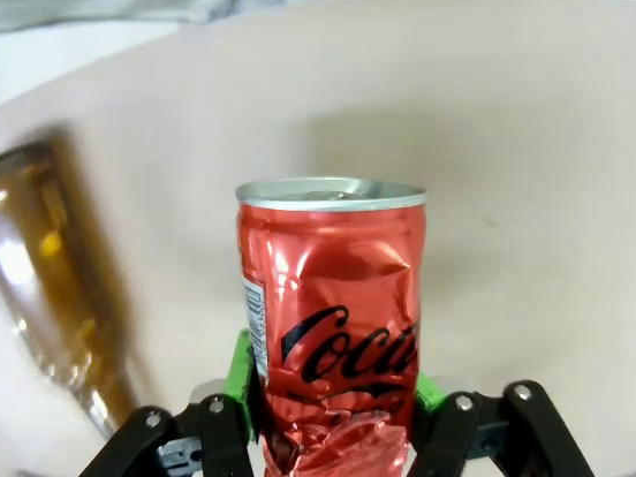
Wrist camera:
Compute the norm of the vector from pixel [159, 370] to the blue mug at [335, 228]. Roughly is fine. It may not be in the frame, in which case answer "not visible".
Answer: not visible
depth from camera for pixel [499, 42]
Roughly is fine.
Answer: 133mm
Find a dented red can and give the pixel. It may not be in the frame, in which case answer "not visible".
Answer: [332, 333]
